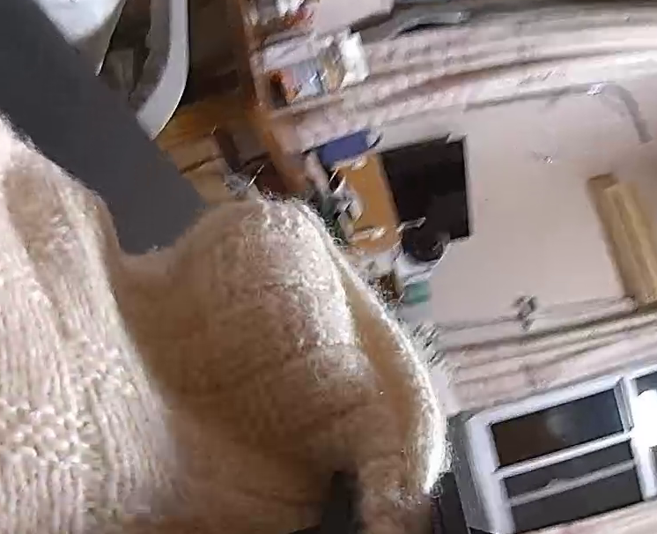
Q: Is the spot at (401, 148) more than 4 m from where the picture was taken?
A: no
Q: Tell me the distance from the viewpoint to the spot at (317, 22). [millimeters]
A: 1537 mm or so.
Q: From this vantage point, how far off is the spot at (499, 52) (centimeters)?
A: 157.6 cm, roughly.
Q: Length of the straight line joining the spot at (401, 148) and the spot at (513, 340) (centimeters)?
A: Around 130.5 cm.
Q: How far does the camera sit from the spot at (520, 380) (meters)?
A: Around 2.870 m.
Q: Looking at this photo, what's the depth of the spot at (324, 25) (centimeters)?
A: About 155.9 cm.
